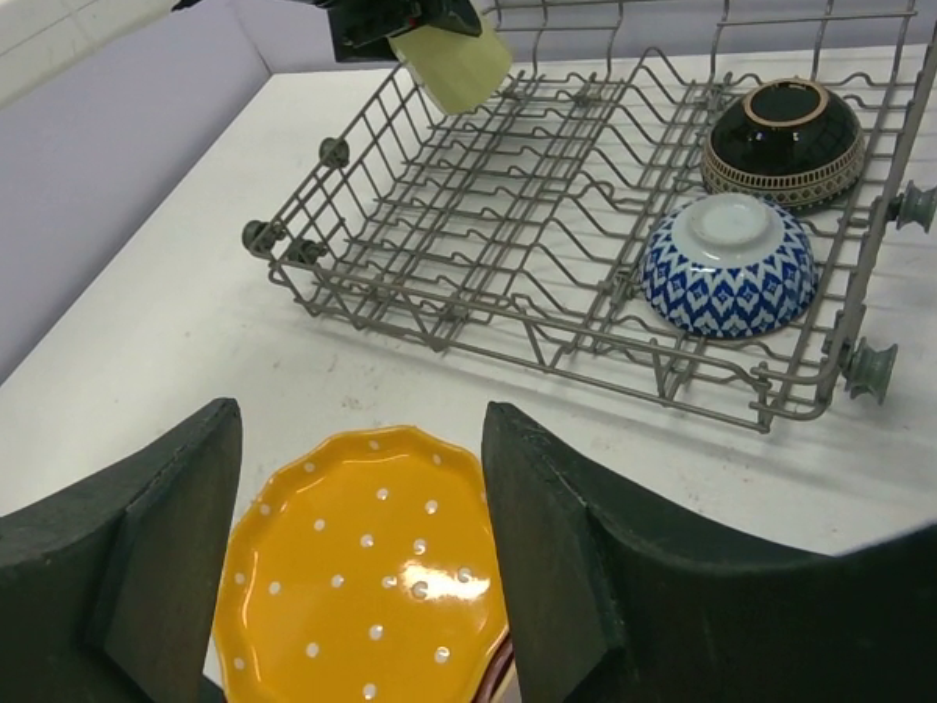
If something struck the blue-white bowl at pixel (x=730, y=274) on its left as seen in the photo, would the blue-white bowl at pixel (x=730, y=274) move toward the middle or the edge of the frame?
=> the edge
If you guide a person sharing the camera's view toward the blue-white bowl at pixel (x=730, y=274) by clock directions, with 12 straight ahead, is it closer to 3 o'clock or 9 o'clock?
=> 3 o'clock
